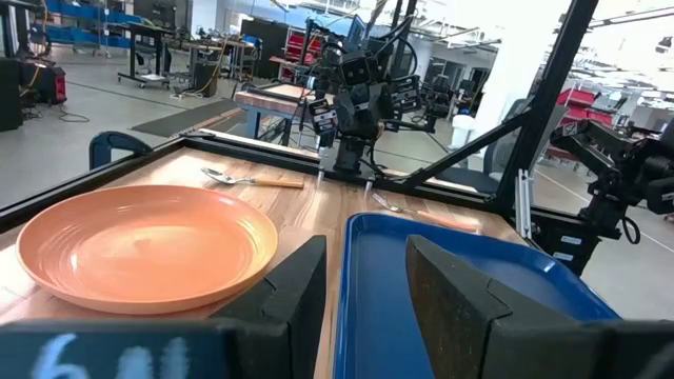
The forward distance from the fingertips along the tool axis to the tray located at x=380, y=352 is 15.6cm.
The plate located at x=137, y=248 lies roughly 37.3cm from the fingertips.
In its own frame, the gripper should go toward the tray located at x=380, y=352 by 2.9cm to the right and 19.8cm down.
